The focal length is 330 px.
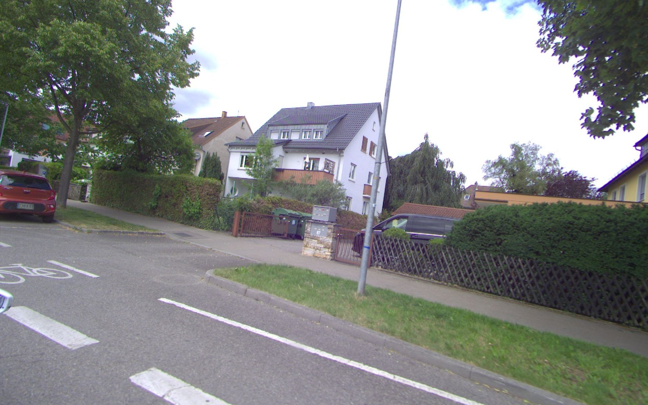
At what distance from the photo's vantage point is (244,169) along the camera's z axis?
29832 millimetres

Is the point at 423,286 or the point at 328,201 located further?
the point at 328,201

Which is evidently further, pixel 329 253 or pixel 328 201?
pixel 328 201

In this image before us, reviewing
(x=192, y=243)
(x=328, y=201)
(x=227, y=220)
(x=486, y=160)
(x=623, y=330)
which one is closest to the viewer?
(x=623, y=330)

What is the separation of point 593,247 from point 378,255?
15.5 ft

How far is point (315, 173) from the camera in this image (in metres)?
26.4

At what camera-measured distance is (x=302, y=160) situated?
29071mm

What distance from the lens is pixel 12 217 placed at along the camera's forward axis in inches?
436

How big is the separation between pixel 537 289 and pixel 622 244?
1.71m

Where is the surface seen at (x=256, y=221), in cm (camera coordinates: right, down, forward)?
(-332, 48, 1606)

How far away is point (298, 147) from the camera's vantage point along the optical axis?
28.5 meters

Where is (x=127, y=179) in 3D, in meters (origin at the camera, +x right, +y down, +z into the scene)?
(-10.61, -1.64, 17.79)

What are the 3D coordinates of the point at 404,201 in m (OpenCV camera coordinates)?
(8.47, -0.98, 35.75)

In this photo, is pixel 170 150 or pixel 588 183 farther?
pixel 588 183

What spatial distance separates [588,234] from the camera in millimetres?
6772

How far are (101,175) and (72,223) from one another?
1010cm

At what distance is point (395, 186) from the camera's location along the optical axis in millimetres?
37318

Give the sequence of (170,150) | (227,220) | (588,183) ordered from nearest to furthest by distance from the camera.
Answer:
1. (227,220)
2. (170,150)
3. (588,183)

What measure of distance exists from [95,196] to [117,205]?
2.68 metres

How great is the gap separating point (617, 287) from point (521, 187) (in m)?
30.0

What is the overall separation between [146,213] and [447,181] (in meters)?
31.9

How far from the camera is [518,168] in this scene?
3265 cm

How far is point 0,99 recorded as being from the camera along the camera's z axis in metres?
24.7
